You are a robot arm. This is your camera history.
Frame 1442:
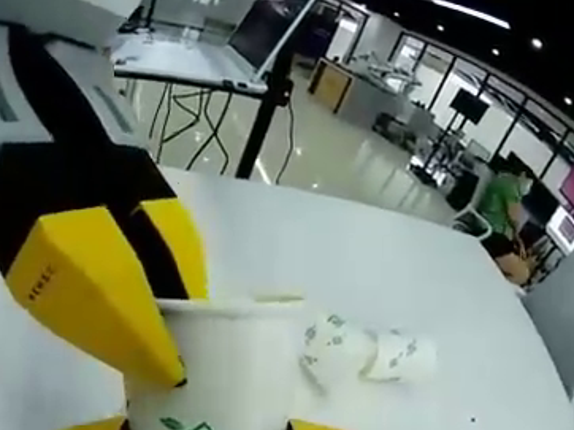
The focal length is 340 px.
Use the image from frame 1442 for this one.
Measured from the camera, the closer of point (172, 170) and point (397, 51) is point (172, 170).
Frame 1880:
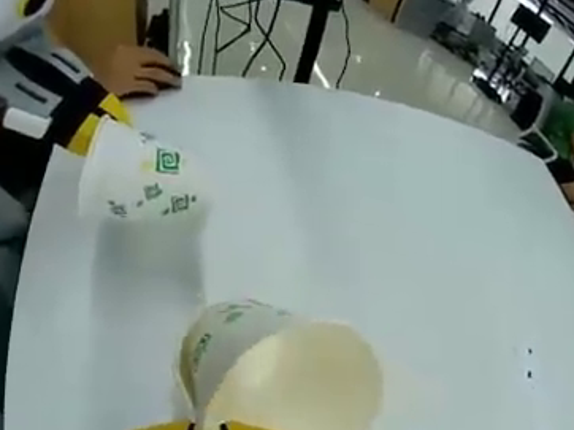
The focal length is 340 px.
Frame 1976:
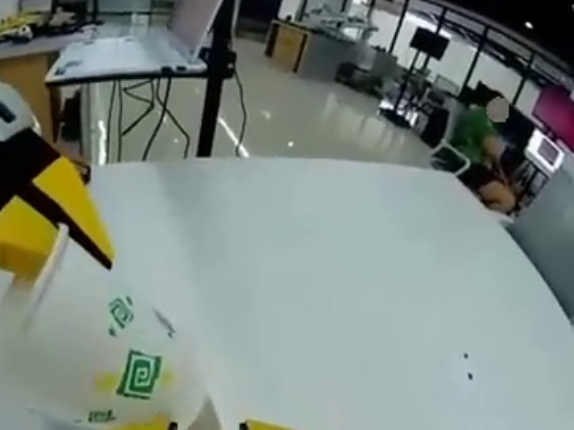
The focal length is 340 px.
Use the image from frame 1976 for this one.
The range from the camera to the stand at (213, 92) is 688 mm.
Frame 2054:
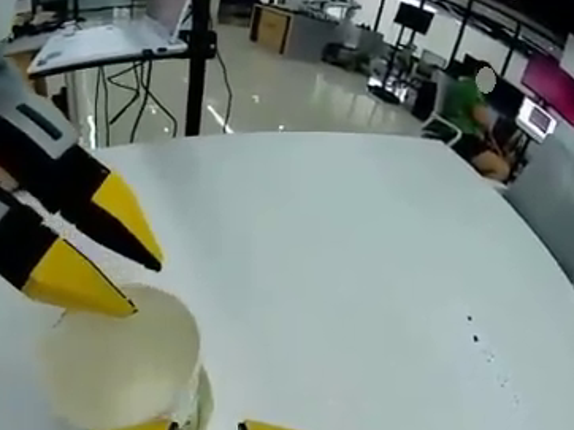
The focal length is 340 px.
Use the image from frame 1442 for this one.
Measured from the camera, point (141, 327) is 67 mm away.
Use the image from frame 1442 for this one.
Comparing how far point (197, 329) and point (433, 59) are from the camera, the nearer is point (197, 329).
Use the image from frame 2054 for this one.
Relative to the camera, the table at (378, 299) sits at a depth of 391 mm.
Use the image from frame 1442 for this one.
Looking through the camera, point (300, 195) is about 618 mm away.
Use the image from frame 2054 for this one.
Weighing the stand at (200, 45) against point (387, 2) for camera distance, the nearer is the stand at (200, 45).
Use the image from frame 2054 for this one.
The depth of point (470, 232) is 605 mm.
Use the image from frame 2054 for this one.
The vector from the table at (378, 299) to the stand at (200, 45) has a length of 589 mm.
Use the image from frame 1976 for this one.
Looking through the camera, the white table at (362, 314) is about 403 mm away.
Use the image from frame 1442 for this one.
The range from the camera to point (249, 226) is 474 mm.
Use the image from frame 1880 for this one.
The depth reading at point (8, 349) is 184 mm.
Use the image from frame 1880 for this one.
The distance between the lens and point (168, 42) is 1533 mm.
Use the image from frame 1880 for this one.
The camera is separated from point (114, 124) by 174 mm.
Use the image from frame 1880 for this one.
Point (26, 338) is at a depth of 195 mm.
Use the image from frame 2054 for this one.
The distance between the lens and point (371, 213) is 529 mm.
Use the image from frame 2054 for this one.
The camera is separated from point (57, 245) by 108 mm.
